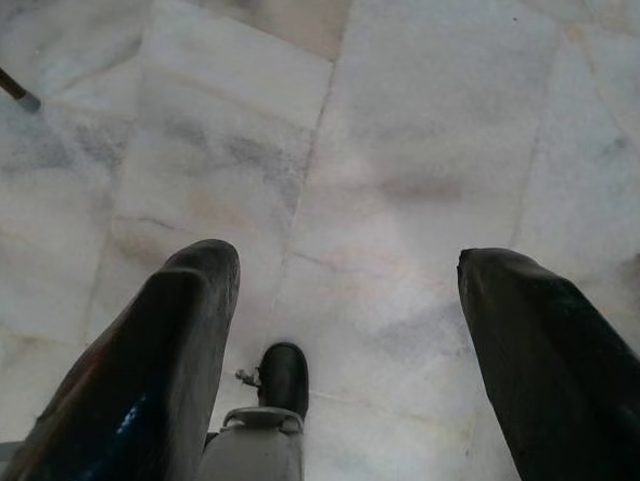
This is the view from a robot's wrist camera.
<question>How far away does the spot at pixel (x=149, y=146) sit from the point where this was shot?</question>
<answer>688 mm</answer>
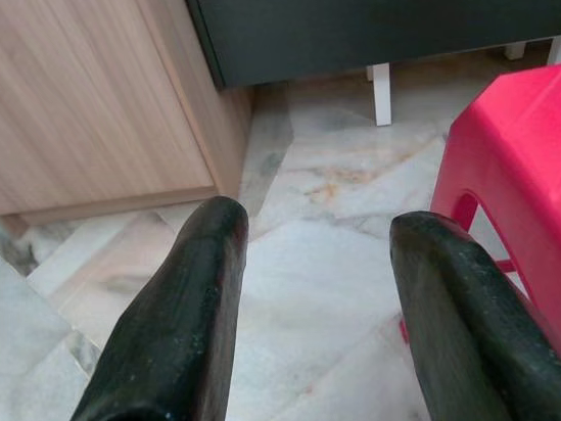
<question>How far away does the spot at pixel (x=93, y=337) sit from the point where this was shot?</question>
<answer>789 mm</answer>
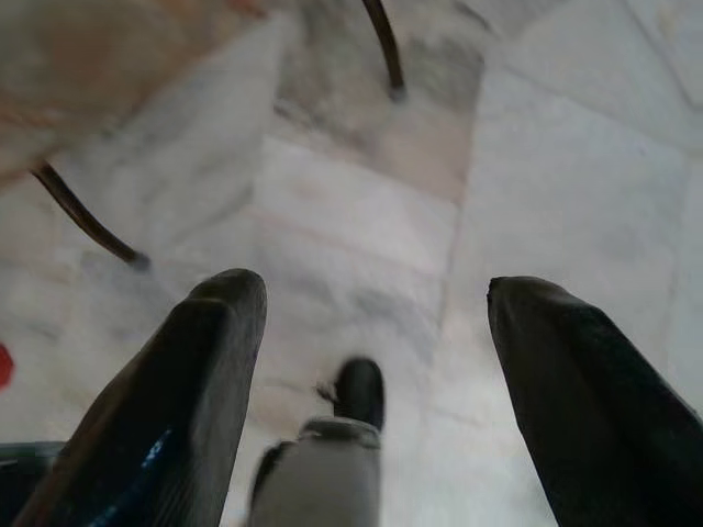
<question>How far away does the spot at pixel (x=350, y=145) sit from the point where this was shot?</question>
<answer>686 mm</answer>
